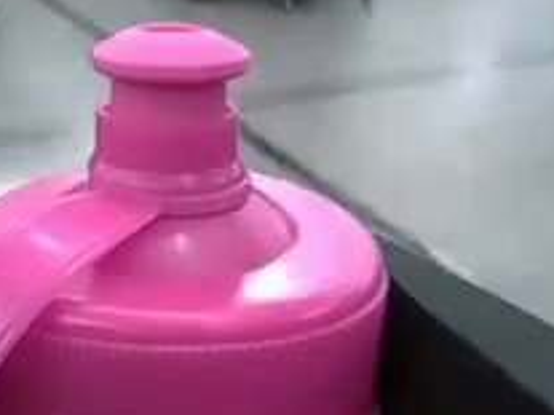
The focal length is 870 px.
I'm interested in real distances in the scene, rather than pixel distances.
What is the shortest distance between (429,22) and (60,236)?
4754 millimetres

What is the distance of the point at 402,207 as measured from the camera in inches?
113.20

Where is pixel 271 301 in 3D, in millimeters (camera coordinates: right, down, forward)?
(-1, 9, 84)

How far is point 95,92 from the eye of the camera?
11.610 ft

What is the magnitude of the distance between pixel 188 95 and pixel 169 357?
0.082ft

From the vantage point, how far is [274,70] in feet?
12.769

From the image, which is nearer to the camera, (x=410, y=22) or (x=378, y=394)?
(x=378, y=394)

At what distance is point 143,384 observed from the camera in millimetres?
78

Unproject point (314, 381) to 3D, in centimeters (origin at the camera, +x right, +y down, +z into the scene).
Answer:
(0.3, 1.6, 8.5)

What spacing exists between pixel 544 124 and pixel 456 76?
1.701 feet

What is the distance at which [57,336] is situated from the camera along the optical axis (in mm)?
78

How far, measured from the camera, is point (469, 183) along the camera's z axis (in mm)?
3073

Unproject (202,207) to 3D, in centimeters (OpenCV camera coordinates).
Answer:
(-0.8, 0.0, 8.7)

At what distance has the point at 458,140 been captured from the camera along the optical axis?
3.381 m

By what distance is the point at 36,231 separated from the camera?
0.272 ft

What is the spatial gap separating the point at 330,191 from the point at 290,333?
2.847 metres

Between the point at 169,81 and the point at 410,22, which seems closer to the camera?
the point at 169,81

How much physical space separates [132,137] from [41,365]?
0.024m

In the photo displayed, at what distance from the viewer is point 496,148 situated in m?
3.334

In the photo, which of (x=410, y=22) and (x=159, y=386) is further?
(x=410, y=22)
